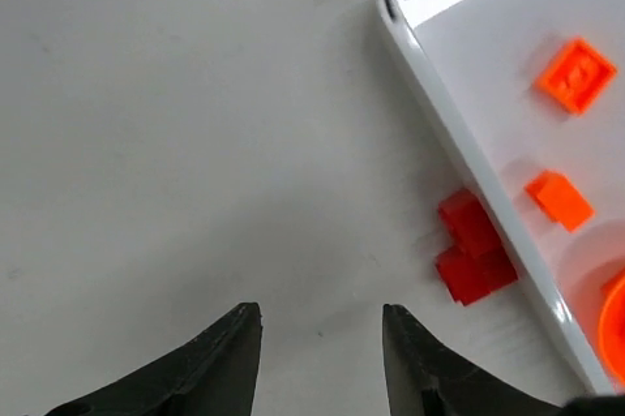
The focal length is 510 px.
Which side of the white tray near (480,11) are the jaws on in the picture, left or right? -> left
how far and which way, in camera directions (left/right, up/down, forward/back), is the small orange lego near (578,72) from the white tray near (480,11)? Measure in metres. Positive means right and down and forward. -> [+0.028, +0.020, -0.004]
